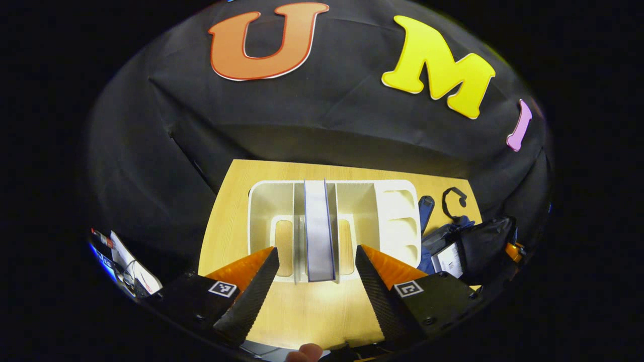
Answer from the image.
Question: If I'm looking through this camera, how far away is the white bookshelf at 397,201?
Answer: 28.0 cm or so.

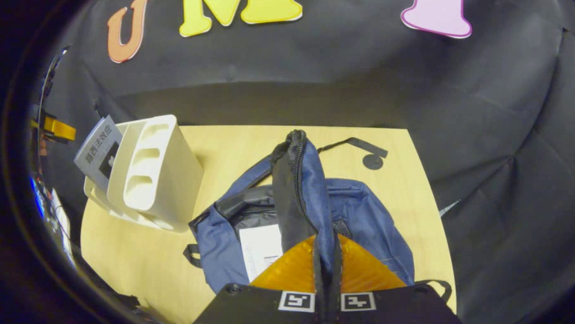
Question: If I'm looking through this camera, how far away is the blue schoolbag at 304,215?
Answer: 14.0 cm or so.

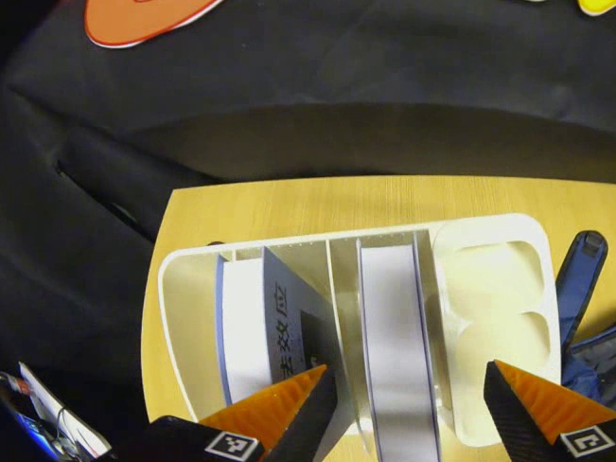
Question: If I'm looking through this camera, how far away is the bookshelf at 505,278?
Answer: 17.1 cm or so.

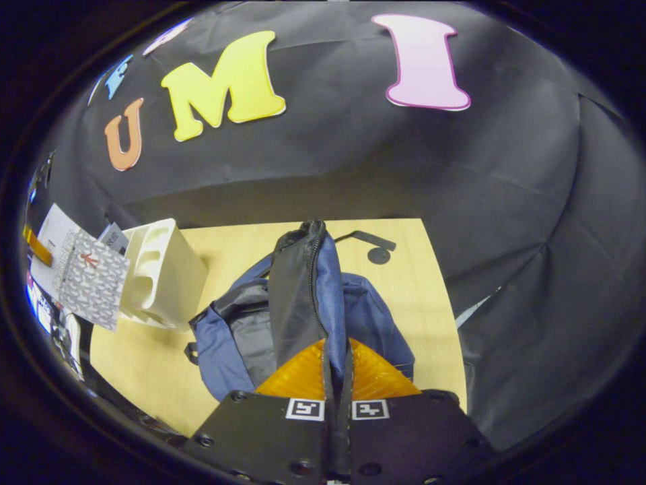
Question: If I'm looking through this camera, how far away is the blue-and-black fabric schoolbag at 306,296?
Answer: 14.1 cm or so.

